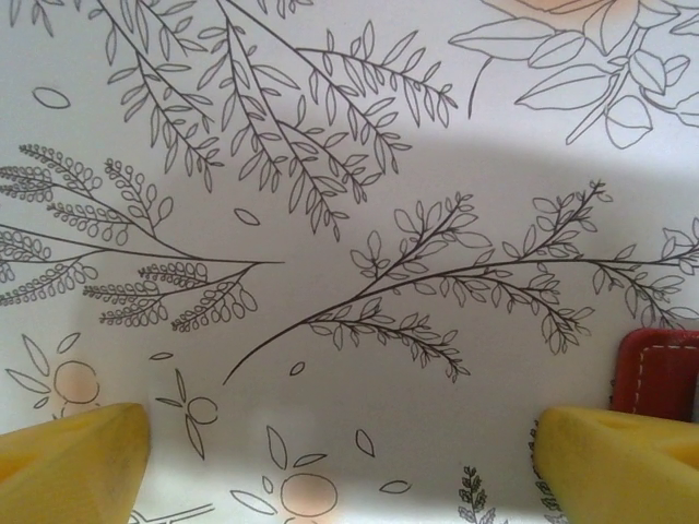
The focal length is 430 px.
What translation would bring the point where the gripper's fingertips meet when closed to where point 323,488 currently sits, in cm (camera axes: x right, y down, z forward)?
(-0.8, 1.6, 0.1)

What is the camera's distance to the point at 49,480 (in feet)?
0.213

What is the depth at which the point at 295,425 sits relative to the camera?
93 mm

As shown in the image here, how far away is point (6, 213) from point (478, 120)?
0.101 m

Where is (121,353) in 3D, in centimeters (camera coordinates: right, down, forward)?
(-5.1, 2.0, 9.3)

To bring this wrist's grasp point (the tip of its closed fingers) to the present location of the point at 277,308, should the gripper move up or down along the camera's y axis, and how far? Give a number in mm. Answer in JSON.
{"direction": "up", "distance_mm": 25}

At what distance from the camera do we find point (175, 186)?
8.8 cm

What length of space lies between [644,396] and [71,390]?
12.2 cm

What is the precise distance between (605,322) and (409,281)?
0.041 m

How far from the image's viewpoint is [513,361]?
0.291 ft

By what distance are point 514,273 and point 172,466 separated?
0.286ft

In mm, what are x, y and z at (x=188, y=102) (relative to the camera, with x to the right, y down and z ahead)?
(-34, -33, 86)

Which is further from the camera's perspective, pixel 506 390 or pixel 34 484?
pixel 506 390

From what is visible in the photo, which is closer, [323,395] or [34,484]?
[34,484]

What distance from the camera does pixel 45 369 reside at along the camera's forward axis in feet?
0.311

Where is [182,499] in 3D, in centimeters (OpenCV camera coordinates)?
(-3.9, 5.5, 9.7)

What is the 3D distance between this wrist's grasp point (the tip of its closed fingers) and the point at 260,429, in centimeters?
2.2

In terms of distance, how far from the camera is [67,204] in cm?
9.0

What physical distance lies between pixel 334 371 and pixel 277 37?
6.9 cm

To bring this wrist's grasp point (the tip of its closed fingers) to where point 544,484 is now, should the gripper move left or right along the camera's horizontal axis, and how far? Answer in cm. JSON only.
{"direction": "right", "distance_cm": 4.0}

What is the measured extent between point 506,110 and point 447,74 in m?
0.014

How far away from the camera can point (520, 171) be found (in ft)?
0.276

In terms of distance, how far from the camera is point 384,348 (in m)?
0.090

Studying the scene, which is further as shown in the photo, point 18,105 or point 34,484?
point 18,105

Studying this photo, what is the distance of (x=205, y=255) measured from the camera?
90 mm
